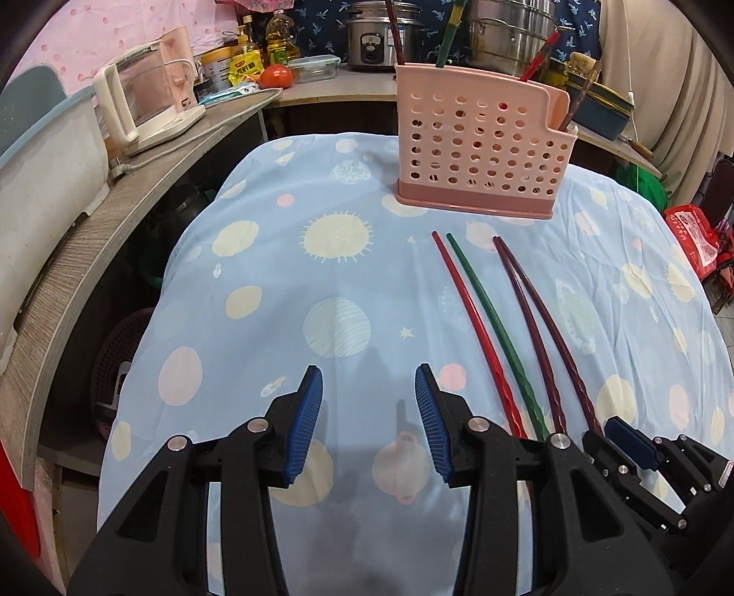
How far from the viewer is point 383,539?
4.52 inches

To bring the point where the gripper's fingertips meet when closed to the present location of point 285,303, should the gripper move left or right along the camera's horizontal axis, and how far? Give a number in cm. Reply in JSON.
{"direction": "left", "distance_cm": 6.4}

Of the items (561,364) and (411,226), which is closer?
(561,364)

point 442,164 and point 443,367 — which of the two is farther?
point 442,164

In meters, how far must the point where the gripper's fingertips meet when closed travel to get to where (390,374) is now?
0.052

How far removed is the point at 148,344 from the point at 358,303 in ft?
0.627

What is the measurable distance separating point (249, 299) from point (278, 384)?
0.079 meters

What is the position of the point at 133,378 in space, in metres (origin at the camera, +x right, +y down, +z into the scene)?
(-0.201, 0.070, 0.172)

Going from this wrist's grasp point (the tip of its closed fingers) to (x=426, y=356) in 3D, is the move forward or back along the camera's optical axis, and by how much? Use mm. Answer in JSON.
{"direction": "forward", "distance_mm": 53}

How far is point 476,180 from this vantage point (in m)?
0.248

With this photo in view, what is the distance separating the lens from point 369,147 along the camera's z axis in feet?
1.122

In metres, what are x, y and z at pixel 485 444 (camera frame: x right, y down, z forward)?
(0.033, 0.042, 0.067)

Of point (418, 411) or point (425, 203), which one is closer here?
point (418, 411)

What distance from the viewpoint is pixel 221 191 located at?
34.8 cm

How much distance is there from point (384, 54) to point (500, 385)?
0.882 metres

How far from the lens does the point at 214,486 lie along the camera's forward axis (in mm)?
130

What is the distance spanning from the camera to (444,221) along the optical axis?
264 millimetres

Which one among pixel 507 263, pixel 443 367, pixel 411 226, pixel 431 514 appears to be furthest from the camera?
pixel 411 226

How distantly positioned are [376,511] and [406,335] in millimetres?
119

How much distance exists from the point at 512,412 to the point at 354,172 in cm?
30.5

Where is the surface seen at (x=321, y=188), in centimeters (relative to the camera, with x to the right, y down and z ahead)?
(-5.3, -12.6, 30.6)

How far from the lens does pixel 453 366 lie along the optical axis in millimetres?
178

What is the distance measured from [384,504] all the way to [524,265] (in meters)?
0.220

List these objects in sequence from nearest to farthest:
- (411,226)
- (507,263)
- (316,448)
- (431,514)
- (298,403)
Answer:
(298,403) → (431,514) → (316,448) → (507,263) → (411,226)

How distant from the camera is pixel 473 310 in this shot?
0.201m

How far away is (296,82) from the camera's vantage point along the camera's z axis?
60.7 cm

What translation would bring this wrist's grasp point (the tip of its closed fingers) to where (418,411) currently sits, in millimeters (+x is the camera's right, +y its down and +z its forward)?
(31, 35, 31)
